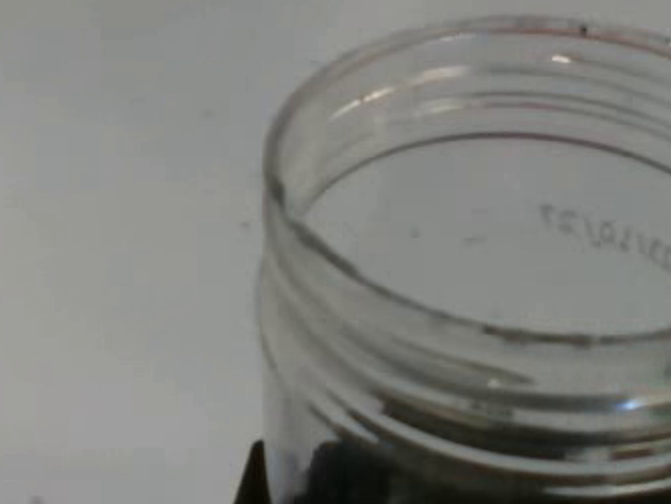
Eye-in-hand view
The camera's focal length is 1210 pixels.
Does the spot at pixel (103, 242) or the spot at pixel (93, 53) sit farther from the camera?
(a) the spot at pixel (103, 242)
(b) the spot at pixel (93, 53)
(b)
Compute the depth of the spot at pixel (307, 5) in camera coordinates.
(a) 36.0cm
(b) 66.7cm
(b)
What's the distance from my viewpoint to the spot at pixel (63, 222)?
(a) 104.3cm
(b) 50.4cm
(b)
Could you estimate how much farther the spot at pixel (258, 81) is from the camera than the spot at pixel (178, 446)?
(a) 19.2cm
(b) 4.9cm
(c) 9.7cm
(a)
At what distance from the camera does the spot at pixel (250, 335) appear?
(a) 98.6cm
(b) 45.3cm
(b)
Between the spot at pixel (93, 53) and the spot at pixel (258, 81), how far is it?
(a) 9.0cm
(b) 4.2cm
(a)
Could you tell me how far apart the spot at pixel (63, 222) and the spot at pixel (103, 242) really are?
(a) 0.4cm
(b) 2.3cm
(c) 0.7cm
(d) 1.3cm
(b)
Estimate the distance that separates the spot at pixel (250, 335) and the spot at pixel (178, 446).
(a) 6.1cm
(b) 3.0cm
(c) 4.2cm
(d) 8.8cm
(a)
